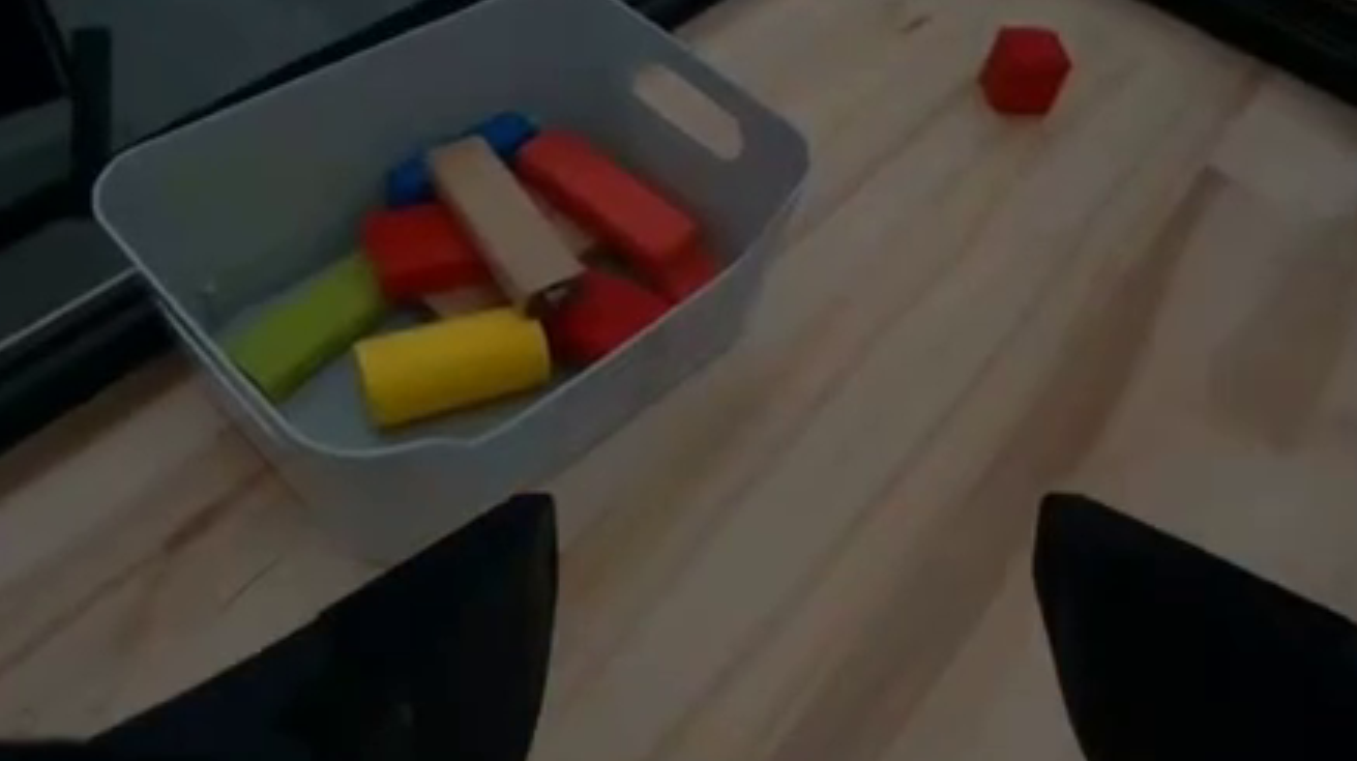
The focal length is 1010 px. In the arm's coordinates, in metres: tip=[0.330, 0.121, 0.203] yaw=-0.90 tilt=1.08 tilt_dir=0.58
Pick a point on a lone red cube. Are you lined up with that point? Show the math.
Lone red cube: at (1026, 69)
Going straight down, the gripper lands: below the picture
Offset right in the picture ≈ 0.163 m
Offset up in the picture ≈ 0.373 m
Picture right, in the arm's axes = (cos(yaw), sin(yaw)) = (cos(-0.90), sin(-0.90)) = (0.622, -0.783)
Picture up, in the arm's axes = (-sin(yaw), cos(yaw)) = (0.783, 0.622)
Move = offset right * picture right + offset up * picture up = 0.163 * (0.622, -0.783) + 0.373 * (0.783, 0.622) = (0.393, 0.104) m
New position = tip + move = (0.330, 0.121) + (0.393, 0.104) = (0.723, 0.225) m
Length of the move = sqrt(0.393^2 + 0.104^2) = 0.407 m
Lined up (within 0.02 m)? 0.407 >= 0.02, so no
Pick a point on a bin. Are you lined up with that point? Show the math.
Bin: at (740, 163)
Going straight down, the gripper lands: below the picture
Offset right in the picture ≈ 0.018 m
Offset up in the picture ≈ 0.242 m
Picture right, in the arm's axes = (cos(yaw), sin(yaw)) = (cos(-0.90), sin(-0.90)) = (0.622, -0.783)
Picture up, in the arm's axes = (-sin(yaw), cos(yaw)) = (0.783, 0.622)
Move = offset right * picture right + offset up * picture up = 0.018 * (0.622, -0.783) + 0.242 * (0.783, 0.622) = (0.201, 0.136) m
New position = tip + move = (0.330, 0.121) + (0.201, 0.136) = (0.531, 0.257) m
Length of the move = sqrt(0.201^2 + 0.136^2) = 0.243 m
Lined up (within 0.02 m)? 0.243 >= 0.02, so no
